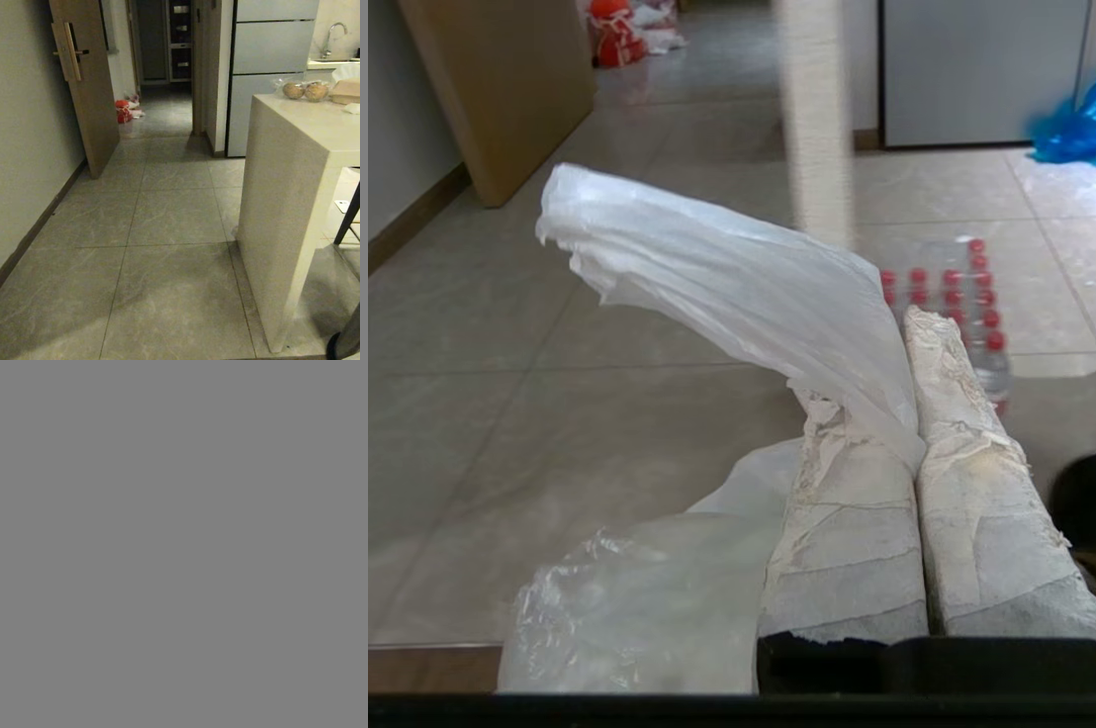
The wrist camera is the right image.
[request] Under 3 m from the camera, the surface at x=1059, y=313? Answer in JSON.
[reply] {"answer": true}
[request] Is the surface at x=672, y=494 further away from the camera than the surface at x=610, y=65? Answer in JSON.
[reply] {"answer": false}
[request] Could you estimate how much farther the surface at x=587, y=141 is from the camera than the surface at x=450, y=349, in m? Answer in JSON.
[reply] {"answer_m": 1.02}
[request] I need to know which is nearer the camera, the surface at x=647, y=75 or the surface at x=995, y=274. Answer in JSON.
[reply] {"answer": "surface at x=995, y=274"}
